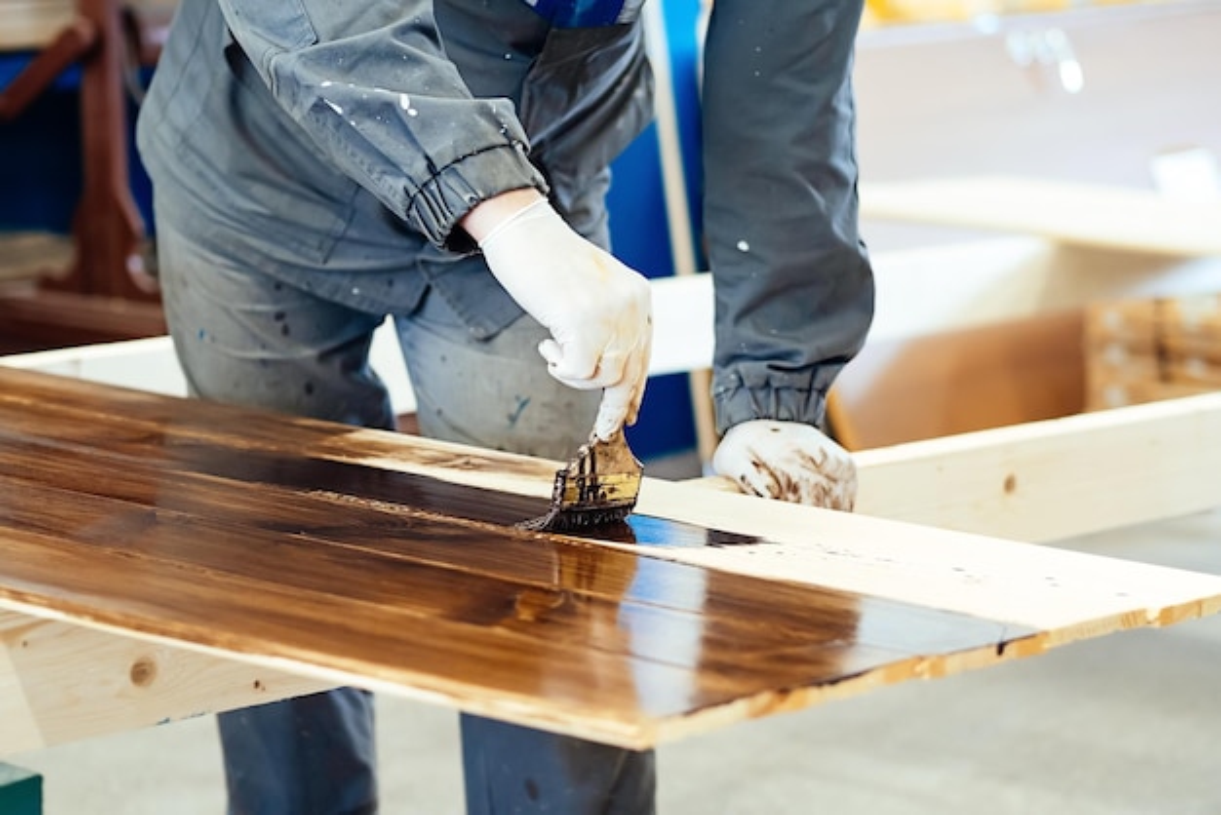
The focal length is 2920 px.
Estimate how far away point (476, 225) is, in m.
2.042
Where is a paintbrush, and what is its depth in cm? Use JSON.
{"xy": [593, 488], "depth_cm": 214.3}
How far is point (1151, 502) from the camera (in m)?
2.917
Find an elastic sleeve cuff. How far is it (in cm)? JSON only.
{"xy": [469, 192], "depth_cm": 203.0}
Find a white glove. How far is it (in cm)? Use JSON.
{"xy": [578, 309], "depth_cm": 200.6}
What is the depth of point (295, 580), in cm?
197.6
